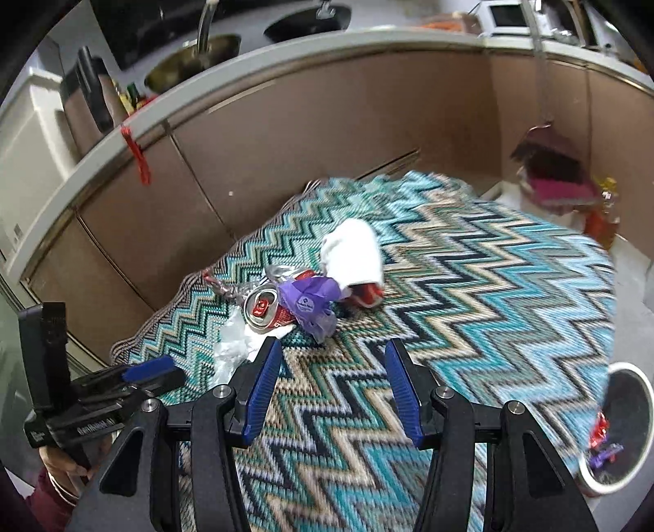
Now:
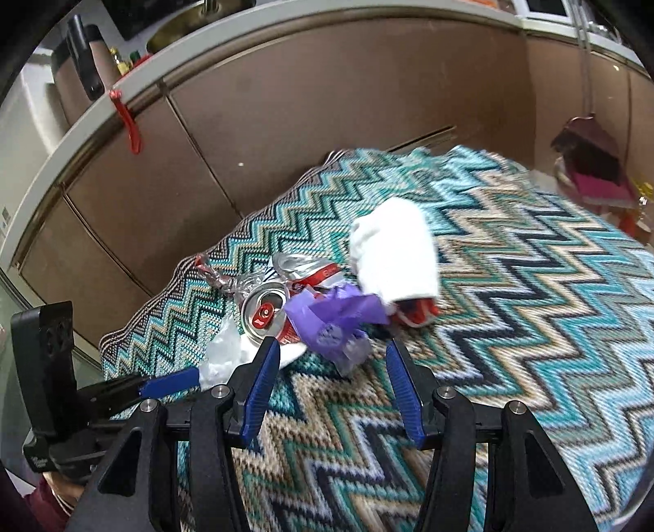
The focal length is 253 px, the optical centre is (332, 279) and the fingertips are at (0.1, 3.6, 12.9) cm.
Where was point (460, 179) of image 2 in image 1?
[410, 199]
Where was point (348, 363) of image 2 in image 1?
[322, 334]
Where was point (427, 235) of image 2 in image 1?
[373, 242]
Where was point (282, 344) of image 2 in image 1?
[275, 328]
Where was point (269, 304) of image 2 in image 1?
[264, 300]
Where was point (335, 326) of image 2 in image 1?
[309, 299]
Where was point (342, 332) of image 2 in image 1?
[314, 304]
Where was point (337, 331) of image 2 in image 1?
[310, 303]
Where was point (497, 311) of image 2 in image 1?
[430, 292]
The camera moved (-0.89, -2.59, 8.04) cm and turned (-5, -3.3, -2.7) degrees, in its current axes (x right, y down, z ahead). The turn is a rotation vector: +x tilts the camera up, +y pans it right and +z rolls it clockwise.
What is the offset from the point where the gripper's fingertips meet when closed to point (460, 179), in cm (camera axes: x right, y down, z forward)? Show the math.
In image 1: (410, 199)
Lens distortion: too large to triangulate
Estimated depth ≈ 25.8 cm
Right of the camera ≈ 15.4 cm
Down from the camera ≈ -11.9 cm
From the fingertips = (right, down, depth) - fingertips = (15.4, -11.9, 25.8) - (0.1, 3.6, 12.9) = (15.3, -15.5, 12.9) cm
Would closing now pinch that exact spot? no
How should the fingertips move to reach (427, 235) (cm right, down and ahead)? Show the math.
In image 1: (373, 242)
Lens distortion: too large to triangulate
Estimated depth ≈ 16.9 cm
Right of the camera ≈ 6.8 cm
Down from the camera ≈ -3.1 cm
From the fingertips = (right, down, depth) - fingertips = (6.8, -3.1, 16.9) - (0.1, 3.6, 12.9) = (6.7, -6.7, 4.0) cm
Would closing now pinch that exact spot? no
